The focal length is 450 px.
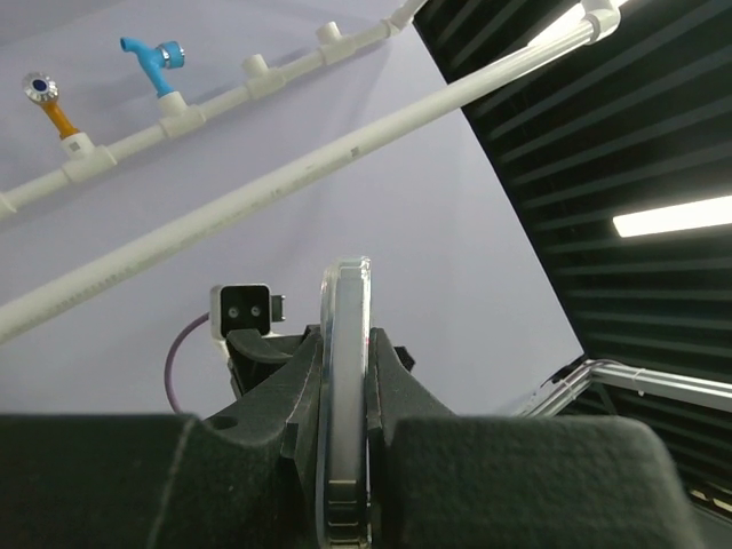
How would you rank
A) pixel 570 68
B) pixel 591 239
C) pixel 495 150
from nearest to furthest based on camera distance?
pixel 570 68
pixel 591 239
pixel 495 150

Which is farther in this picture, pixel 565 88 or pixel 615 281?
pixel 615 281

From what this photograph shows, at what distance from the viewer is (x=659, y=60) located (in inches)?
71.50

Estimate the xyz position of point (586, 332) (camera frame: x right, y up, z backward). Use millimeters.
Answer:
(1448, -350, -2986)

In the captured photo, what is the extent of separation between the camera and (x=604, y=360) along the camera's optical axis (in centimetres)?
93.1

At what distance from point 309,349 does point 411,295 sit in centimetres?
73.2

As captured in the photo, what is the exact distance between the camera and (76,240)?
702 millimetres

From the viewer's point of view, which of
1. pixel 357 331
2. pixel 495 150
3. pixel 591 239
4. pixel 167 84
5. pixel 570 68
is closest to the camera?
pixel 357 331

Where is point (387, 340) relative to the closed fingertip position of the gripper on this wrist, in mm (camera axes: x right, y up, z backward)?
(12, 1, 19)

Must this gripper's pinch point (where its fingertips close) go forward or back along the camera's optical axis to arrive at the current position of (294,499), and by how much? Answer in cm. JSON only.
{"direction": "back", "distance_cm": 7.5}

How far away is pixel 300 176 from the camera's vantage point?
0.39 m

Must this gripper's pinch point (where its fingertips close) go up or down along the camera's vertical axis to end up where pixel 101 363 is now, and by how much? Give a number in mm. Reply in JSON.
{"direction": "down", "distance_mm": 113}

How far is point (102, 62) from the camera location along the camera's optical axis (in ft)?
2.37

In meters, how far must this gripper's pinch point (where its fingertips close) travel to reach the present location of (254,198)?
0.26

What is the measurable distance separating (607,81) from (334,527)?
2.43 m

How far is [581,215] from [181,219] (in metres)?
2.59

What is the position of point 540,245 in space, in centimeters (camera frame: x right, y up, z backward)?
(112.8, 22.9, -295.8)

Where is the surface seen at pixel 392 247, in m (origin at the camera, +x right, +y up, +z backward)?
(0.043, 0.060, -0.839)

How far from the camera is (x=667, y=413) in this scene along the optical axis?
285.8 cm

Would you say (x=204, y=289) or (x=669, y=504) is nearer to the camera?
(x=669, y=504)

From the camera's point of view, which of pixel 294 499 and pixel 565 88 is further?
pixel 565 88

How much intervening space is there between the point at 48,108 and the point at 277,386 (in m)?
0.73

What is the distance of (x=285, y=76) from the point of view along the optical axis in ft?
2.44

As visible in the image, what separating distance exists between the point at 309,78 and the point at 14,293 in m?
0.59

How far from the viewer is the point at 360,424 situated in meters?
0.10

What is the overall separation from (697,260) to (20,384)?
98.70 inches

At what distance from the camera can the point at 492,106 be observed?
2.69m
